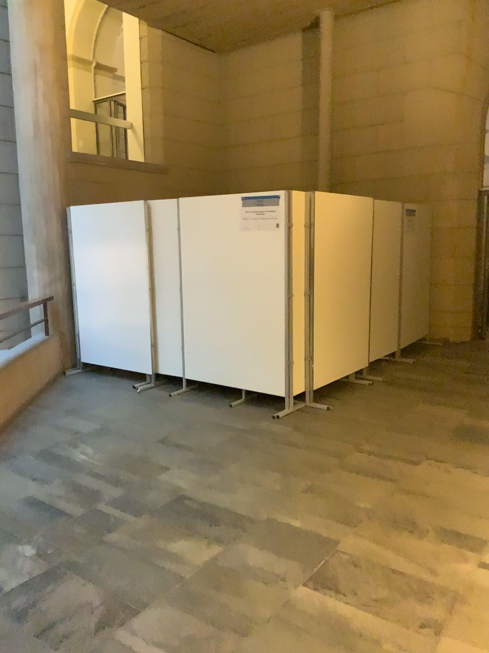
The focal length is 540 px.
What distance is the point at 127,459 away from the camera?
3811mm

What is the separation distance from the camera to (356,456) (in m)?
3.78

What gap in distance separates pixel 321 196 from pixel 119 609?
3578 mm

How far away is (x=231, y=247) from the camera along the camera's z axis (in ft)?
16.2

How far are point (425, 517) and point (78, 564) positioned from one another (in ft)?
5.94

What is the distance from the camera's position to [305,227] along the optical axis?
15.3ft

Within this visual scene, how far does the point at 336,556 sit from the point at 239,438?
168 cm

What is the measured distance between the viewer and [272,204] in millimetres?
4660

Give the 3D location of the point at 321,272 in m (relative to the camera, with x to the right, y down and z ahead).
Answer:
(0.70, -0.42, 4.87)

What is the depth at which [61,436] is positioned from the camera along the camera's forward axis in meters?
4.25

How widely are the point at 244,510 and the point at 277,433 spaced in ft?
4.14

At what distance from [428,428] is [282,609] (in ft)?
7.99

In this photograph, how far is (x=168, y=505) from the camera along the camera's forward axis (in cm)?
314

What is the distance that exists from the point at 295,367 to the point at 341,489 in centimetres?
164

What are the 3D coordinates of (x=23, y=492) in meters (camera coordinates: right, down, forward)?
(-1.35, 1.05, 3.31)

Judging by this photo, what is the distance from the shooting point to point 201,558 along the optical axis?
2.60 m

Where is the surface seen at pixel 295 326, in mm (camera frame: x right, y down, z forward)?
(453, 62, 4715)

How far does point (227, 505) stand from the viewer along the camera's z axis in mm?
3125
